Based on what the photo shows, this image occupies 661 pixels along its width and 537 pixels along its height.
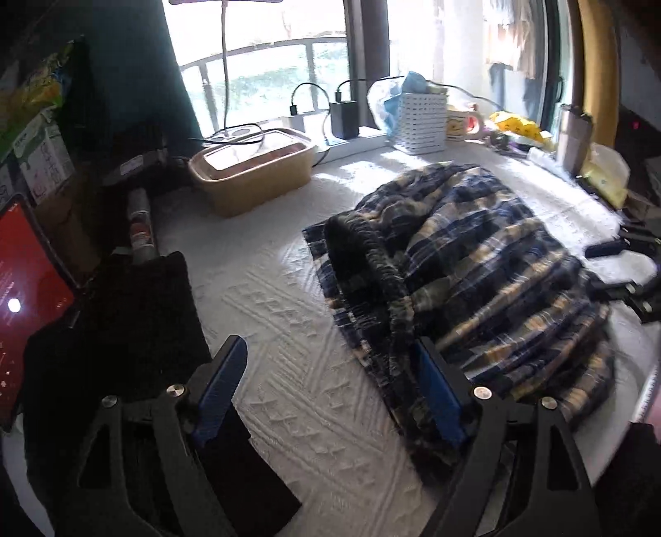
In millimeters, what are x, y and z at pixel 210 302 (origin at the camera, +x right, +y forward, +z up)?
(-101, 200, -25)

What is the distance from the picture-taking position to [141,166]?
211mm

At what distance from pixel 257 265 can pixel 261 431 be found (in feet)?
0.47

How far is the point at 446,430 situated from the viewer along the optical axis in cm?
6.6

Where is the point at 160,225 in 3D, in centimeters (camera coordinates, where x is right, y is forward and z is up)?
(-23.4, 29.3, 6.7)

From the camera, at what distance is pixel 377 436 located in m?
0.12

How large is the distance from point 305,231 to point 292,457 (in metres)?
0.19

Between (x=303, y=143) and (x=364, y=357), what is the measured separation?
10.96 inches

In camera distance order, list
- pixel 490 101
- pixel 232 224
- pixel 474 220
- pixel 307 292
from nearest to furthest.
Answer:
pixel 474 220 → pixel 307 292 → pixel 232 224 → pixel 490 101

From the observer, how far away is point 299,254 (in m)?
0.23

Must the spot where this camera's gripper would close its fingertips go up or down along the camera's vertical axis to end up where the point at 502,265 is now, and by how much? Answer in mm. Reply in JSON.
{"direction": "up", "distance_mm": 41}

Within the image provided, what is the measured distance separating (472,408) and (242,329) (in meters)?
0.16

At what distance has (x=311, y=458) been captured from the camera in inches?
4.61

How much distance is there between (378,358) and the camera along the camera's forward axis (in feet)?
0.48

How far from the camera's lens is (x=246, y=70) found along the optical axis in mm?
1276

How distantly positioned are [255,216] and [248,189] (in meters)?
0.03

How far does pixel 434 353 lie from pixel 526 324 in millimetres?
95

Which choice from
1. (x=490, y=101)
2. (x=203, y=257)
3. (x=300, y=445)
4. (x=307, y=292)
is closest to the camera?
(x=300, y=445)

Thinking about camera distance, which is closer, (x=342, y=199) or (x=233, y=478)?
(x=233, y=478)

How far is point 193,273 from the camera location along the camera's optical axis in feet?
0.74

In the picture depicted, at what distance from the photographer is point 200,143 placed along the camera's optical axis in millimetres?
318

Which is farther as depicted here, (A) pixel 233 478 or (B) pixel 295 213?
(B) pixel 295 213

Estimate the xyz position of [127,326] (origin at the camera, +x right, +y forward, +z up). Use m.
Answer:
(-0.159, 0.152, -0.042)

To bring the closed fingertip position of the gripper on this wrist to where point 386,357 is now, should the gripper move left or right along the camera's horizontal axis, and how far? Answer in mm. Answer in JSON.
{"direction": "right", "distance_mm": 35}

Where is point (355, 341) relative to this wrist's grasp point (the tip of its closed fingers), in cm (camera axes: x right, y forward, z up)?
(1.7, 3.1, -0.9)

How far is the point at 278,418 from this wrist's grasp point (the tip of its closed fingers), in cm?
6.2

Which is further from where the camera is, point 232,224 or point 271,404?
point 232,224
